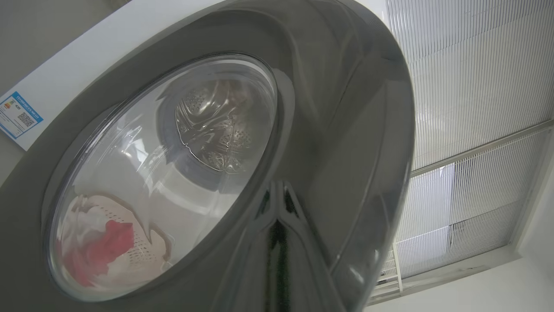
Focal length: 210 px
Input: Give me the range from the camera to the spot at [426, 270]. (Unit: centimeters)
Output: In camera coordinates, the spot at [426, 270] has a depth of 234.8 cm.
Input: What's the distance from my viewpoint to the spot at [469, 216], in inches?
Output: The estimated depth of the spot at [469, 216] from the camera is 79.0 in.
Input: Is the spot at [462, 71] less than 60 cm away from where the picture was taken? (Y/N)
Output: N
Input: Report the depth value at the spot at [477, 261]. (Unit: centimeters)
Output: From the lens, the spot at [477, 261] is about 224.9 cm away.
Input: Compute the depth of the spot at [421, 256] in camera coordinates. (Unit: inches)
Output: The camera is separated from the spot at [421, 256] by 88.1 in.
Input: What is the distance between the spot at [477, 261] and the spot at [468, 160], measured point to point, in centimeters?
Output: The spot at [468, 160] lies at a distance from the spot at [477, 261] of about 137.2 cm.
